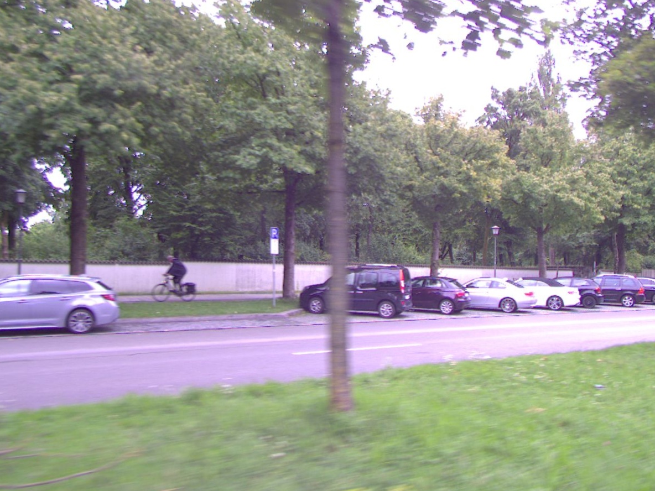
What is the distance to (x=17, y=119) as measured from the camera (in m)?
13.2

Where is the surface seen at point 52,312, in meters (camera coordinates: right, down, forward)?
(-6.87, 1.62, 13.59)

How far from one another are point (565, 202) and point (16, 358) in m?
25.6

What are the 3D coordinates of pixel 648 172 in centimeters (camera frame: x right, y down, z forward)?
(1865, -407, 3176)

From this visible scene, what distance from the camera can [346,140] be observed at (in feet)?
63.4

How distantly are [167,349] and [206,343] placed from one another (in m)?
1.01

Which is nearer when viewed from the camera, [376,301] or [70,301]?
[70,301]

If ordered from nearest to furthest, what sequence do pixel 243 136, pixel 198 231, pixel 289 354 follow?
pixel 289 354
pixel 243 136
pixel 198 231

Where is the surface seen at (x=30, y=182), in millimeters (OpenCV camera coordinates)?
(-14937, -3013, 27507)

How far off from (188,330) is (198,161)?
12.0m

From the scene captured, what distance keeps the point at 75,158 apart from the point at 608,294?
83.1 ft

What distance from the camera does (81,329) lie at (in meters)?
13.7

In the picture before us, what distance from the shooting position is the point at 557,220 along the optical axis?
1229 inches

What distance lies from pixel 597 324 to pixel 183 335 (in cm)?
1126

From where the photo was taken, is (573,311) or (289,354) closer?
(289,354)

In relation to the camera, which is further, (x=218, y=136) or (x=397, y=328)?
(x=218, y=136)

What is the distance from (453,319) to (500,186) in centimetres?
1463

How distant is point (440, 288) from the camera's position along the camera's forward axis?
21446mm

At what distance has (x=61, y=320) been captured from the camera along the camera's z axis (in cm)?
1387

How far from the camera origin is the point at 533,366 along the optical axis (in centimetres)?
708

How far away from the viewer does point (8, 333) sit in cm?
1309

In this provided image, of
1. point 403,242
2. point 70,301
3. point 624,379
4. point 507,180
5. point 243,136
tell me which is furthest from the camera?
point 403,242

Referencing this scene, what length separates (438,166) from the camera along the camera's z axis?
2424cm
